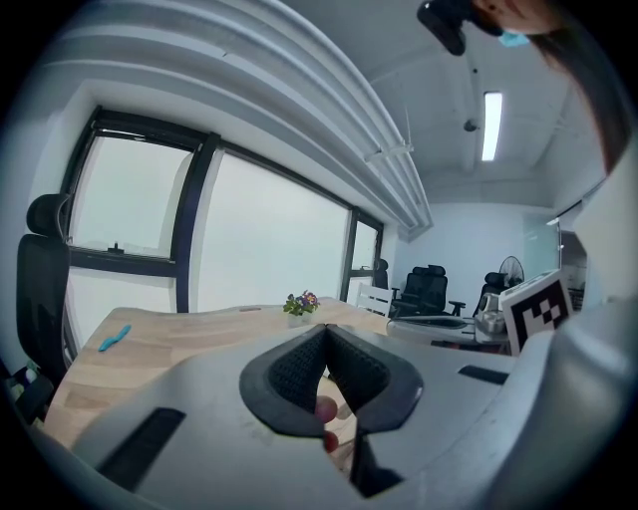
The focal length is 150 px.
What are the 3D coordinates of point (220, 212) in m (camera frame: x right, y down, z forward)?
(-0.703, -0.279, 0.907)

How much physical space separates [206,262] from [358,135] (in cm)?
139.4

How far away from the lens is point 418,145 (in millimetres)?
2117

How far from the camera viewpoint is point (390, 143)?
36.98 inches

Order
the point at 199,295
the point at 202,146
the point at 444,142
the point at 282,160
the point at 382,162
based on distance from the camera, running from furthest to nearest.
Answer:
1. the point at 444,142
2. the point at 382,162
3. the point at 282,160
4. the point at 199,295
5. the point at 202,146

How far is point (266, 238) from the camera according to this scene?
46.32 inches

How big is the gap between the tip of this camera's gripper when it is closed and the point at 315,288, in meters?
1.551

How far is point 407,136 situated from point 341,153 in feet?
6.137

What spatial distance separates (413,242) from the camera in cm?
301.0

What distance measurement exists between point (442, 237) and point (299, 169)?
3092 mm

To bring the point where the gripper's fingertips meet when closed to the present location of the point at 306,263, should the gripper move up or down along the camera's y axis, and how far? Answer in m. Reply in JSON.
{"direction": "down", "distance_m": 0.053}

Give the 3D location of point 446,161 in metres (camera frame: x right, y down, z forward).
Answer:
(2.503, -1.849, 2.246)

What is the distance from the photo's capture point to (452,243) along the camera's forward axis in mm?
2506

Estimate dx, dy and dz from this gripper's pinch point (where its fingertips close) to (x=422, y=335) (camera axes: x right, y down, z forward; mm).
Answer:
(93, 31, 15)

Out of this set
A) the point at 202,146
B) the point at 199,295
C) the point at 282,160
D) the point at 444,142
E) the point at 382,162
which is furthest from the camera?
the point at 444,142

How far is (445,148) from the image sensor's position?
1932mm

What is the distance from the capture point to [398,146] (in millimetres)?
928

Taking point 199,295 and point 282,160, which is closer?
point 199,295

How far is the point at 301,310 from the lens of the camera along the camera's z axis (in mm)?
644

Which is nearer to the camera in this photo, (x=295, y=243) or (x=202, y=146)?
(x=202, y=146)

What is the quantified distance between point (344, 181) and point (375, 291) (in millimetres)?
1096

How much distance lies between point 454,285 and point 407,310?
6.575ft

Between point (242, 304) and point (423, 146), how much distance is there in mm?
3555

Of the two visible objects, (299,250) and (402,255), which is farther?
(402,255)

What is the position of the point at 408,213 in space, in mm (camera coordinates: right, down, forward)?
(1484, -681, 2353)

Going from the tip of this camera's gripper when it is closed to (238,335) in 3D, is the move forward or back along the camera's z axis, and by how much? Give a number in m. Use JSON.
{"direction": "forward", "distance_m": 0.390}

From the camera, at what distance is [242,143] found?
838 mm
